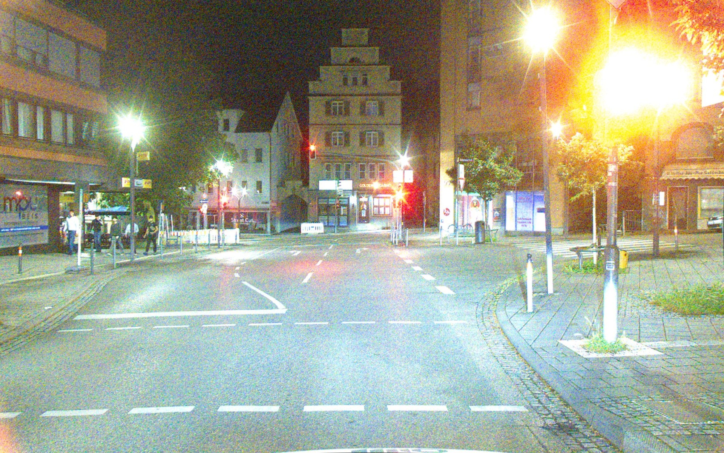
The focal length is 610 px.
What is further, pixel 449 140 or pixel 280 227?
pixel 280 227

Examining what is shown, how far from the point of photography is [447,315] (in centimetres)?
984

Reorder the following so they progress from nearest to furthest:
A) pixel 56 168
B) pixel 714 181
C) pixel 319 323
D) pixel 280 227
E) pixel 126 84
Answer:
pixel 319 323, pixel 56 168, pixel 714 181, pixel 126 84, pixel 280 227

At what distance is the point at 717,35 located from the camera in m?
4.78

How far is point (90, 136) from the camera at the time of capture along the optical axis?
2976 centimetres

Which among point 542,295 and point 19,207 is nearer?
point 542,295

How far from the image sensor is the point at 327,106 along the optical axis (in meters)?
62.4

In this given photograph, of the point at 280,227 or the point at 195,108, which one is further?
the point at 280,227

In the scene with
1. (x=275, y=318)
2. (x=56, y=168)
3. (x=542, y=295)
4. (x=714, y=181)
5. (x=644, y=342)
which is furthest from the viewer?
(x=714, y=181)

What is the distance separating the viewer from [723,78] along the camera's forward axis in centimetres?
588

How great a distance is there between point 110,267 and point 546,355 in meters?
18.3

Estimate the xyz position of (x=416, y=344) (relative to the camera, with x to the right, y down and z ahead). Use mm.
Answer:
(608, 1442, 7600)

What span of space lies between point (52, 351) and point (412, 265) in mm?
13834

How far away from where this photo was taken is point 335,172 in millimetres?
62762

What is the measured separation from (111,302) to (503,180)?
903 inches

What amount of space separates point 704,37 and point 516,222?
114ft

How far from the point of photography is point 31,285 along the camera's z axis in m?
15.4

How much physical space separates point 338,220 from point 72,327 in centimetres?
5373

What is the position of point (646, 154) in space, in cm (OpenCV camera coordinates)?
(1546, -358, 3378)

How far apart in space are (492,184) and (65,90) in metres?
20.7

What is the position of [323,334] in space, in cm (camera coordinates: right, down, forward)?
(-60, 144, 827)

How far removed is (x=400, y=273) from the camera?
17360mm

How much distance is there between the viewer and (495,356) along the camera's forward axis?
6.99 m
